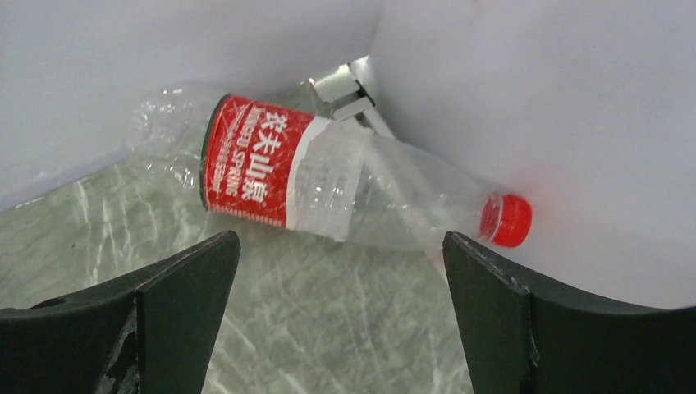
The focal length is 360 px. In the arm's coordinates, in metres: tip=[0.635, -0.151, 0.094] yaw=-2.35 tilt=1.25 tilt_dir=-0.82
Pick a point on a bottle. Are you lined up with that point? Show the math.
Bottle: at (300, 172)
Spot straight below the gripper: (329, 271)
Offset right in the image ≈ -0.020 m
Offset up in the image ≈ 0.041 m
Image right, in the arm's axes = (cos(yaw), sin(yaw)) = (cos(-2.35), sin(-2.35)) = (-0.703, -0.711)
Image up, in the arm's axes = (-sin(yaw), cos(yaw)) = (0.711, -0.703)
Move = offset right * image right + offset up * image up = -0.020 * (-0.703, -0.711) + 0.041 * (0.711, -0.703) = (0.043, -0.015) m
New position = tip + move = (0.635, -0.151) + (0.043, -0.015) = (0.678, -0.166) m
Length of the move = sqrt(0.043^2 + (-0.015)^2) = 0.046 m
Lined up (within 0.02 m)? 0.046 >= 0.02, so no
